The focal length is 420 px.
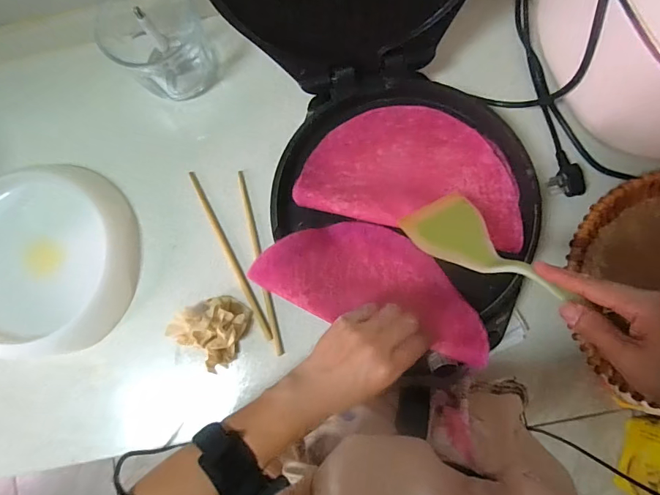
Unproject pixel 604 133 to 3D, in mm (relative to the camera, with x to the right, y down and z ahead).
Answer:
(313, -130, 483)

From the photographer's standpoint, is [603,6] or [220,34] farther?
[220,34]

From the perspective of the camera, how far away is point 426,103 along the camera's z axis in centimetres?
50.5

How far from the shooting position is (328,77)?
48.4 cm

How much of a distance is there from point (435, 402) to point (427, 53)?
1.245ft

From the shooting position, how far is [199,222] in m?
0.544

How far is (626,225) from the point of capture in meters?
0.501

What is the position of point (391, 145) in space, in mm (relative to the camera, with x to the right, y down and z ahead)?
(72, -120, 498)

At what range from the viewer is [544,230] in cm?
52.7

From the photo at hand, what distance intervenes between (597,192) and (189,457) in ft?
1.744

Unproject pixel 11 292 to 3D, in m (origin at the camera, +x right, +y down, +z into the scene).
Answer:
(-0.395, 0.056, 0.524)

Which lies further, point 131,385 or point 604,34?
point 131,385

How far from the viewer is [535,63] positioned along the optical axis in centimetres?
54.2

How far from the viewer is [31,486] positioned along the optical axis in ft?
4.077

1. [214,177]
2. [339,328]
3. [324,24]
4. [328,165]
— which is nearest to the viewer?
[339,328]

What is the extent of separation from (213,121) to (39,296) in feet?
1.042

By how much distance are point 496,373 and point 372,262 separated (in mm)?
971

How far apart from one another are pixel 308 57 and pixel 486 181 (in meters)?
0.241

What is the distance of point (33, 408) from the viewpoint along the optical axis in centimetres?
52.1

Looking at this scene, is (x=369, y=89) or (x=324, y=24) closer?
(x=324, y=24)

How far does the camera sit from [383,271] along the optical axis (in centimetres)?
47.5

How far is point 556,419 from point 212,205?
3.999 feet

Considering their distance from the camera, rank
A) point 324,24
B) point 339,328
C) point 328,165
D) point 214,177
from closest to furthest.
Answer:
point 339,328 < point 324,24 < point 328,165 < point 214,177
